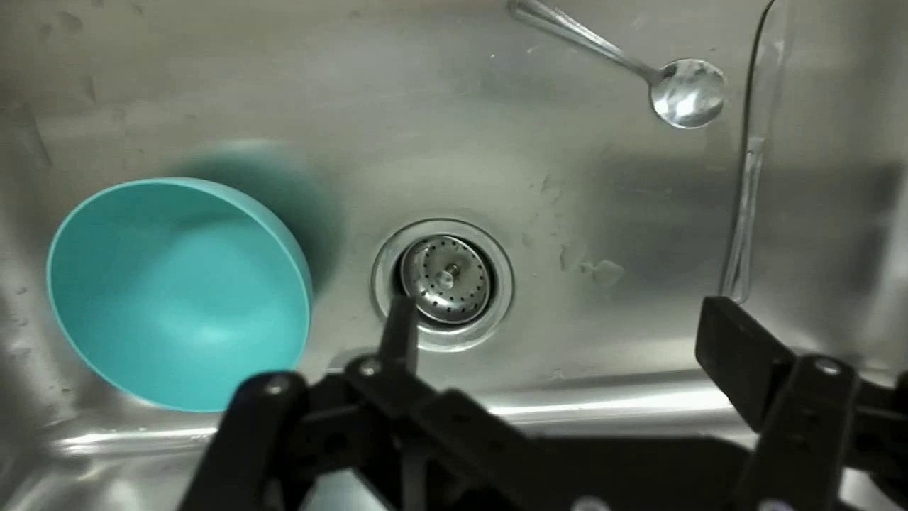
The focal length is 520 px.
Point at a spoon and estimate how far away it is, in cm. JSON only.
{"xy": [685, 82], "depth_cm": 35.4}
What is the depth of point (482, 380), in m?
0.457
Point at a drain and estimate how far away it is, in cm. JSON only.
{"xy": [443, 263], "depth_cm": 43.2}
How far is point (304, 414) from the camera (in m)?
0.107
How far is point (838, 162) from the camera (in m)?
0.372
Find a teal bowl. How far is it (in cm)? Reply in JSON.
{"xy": [181, 281], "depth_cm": 41.1}
